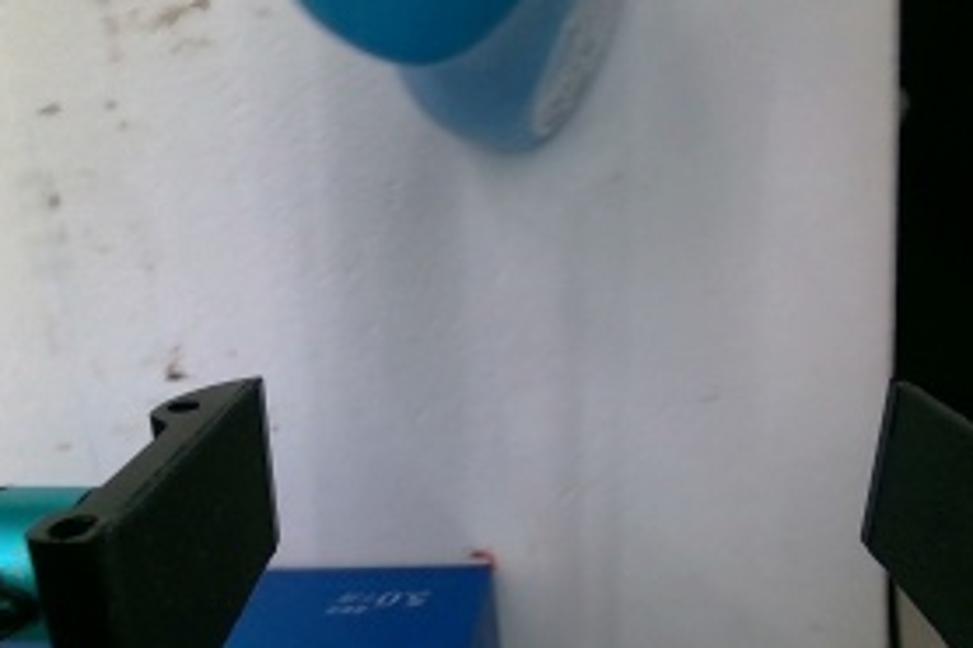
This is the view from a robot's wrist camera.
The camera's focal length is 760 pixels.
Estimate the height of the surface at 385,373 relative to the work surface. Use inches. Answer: Its height is 0.0 inches.
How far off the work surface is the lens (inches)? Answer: The camera is at 10.4 inches.
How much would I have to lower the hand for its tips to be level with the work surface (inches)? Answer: The drop is 6.1 inches.
